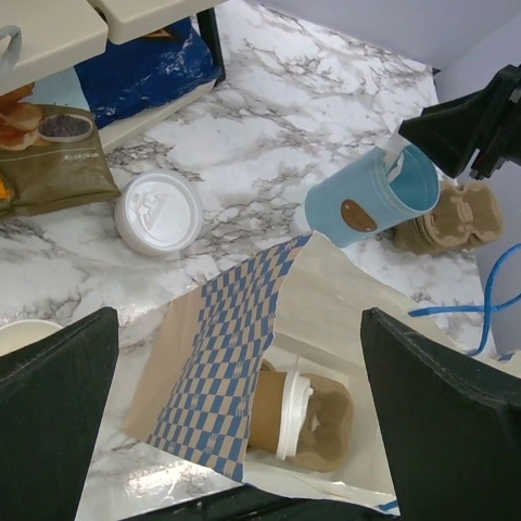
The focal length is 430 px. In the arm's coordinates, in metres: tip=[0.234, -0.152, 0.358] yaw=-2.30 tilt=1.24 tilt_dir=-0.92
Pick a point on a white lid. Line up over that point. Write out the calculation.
White lid: at (160, 208)
Spot straight below the gripper: (85, 375)
Gap right in the image ~ 0.051 m
Gap up in the image ~ 0.180 m
Image right, in the arm's axes = (cos(yaw), sin(yaw)) = (cos(-2.30), sin(-2.30)) = (-0.666, -0.746)
Image up, in the arm's axes = (-sin(yaw), cos(yaw)) = (0.746, -0.666)
Move = gap right * image right + gap up * image up = 0.051 * (-0.666, -0.746) + 0.180 * (0.746, -0.666) = (0.100, -0.158) m
New position = tip + move = (0.234, -0.152) + (0.100, -0.158) = (0.334, -0.310) m
Length of the move = sqrt(0.100**2 + (-0.158)**2) = 0.187 m
Lined up before the move (within 0.02 m)? 0.187 >= 0.02, so no
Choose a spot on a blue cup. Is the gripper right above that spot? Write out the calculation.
Blue cup: at (371, 195)
Spot straight below the gripper: (85, 375)
Gap right in the image ~ 0.287 m
Gap up in the image ~ 0.216 m
Image right, in the arm's axes = (cos(yaw), sin(yaw)) = (cos(-2.30), sin(-2.30)) = (-0.666, -0.746)
Image up, in the arm's axes = (-sin(yaw), cos(yaw)) = (0.746, -0.666)
Move = gap right * image right + gap up * image up = 0.287 * (-0.666, -0.746) + 0.216 * (0.746, -0.666) = (-0.030, -0.358) m
New position = tip + move = (0.234, -0.152) + (-0.030, -0.358) = (0.204, -0.510) m
Length of the move = sqrt((-0.030)**2 + (-0.358)**2) = 0.359 m
Lined up (within 0.02 m)? 0.359 >= 0.02, so no
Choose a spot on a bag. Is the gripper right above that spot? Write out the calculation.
Bag: at (288, 308)
Spot straight below the gripper: (85, 375)
Gap right in the image ~ 0.163 m
Gap up in the image ~ 0.062 m
Image right, in the arm's axes = (cos(yaw), sin(yaw)) = (cos(-2.30), sin(-2.30)) = (-0.666, -0.746)
Image up, in the arm's axes = (-sin(yaw), cos(yaw)) = (0.746, -0.666)
Move = gap right * image right + gap up * image up = 0.163 * (-0.666, -0.746) + 0.062 * (0.746, -0.666) = (-0.062, -0.163) m
New position = tip + move = (0.234, -0.152) + (-0.062, -0.163) = (0.172, -0.315) m
Length of the move = sqrt((-0.062)**2 + (-0.163)**2) = 0.174 m
Lined up (within 0.02 m)? 0.174 >= 0.02, so no
